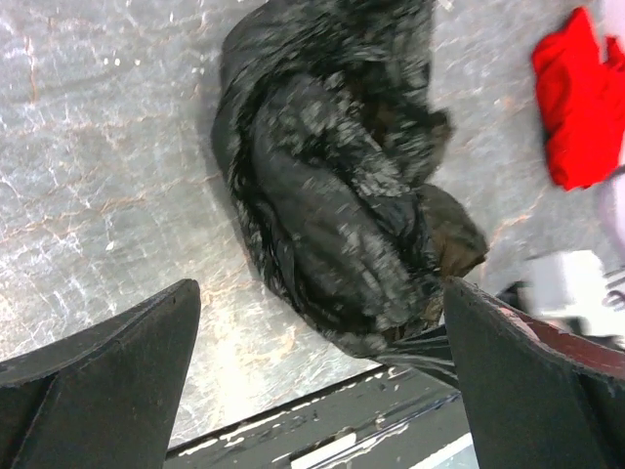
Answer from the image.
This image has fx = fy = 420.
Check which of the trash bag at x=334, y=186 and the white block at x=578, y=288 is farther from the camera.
The trash bag.
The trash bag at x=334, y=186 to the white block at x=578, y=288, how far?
6.4 in.
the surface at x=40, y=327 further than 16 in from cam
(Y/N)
N.
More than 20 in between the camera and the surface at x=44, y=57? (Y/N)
N.
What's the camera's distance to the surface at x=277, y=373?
14.4 in.
